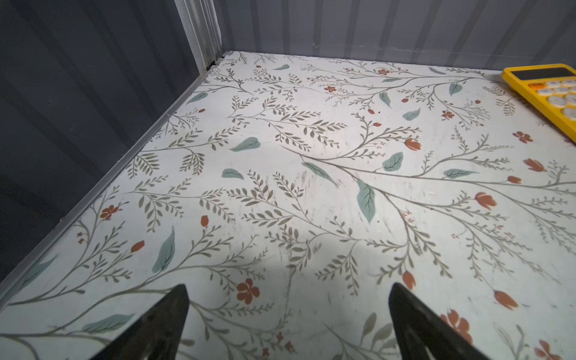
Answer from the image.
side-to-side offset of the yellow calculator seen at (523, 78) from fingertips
About 11.5 inches right, I think.
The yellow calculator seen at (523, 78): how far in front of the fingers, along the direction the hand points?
I'd say 8.2 inches.
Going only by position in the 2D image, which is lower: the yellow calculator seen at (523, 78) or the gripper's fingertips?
The gripper's fingertips are lower in the 2D image.
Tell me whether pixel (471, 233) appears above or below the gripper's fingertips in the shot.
Pixel (471, 233) appears above the gripper's fingertips in the shot.
